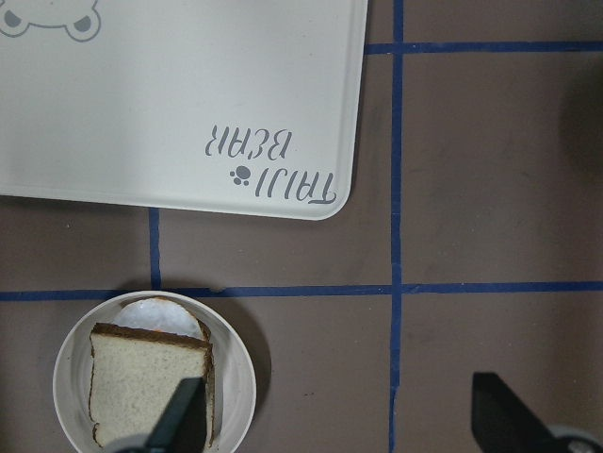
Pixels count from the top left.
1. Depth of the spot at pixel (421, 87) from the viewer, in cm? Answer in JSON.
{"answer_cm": 43.1}
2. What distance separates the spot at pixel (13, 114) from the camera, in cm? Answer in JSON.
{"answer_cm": 43.0}
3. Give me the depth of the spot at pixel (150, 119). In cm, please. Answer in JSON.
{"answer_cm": 43.1}
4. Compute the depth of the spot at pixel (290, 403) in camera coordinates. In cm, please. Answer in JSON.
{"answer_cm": 45.6}
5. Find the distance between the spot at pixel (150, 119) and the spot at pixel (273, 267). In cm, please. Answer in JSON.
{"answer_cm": 19.0}
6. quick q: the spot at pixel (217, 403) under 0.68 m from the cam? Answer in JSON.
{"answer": true}
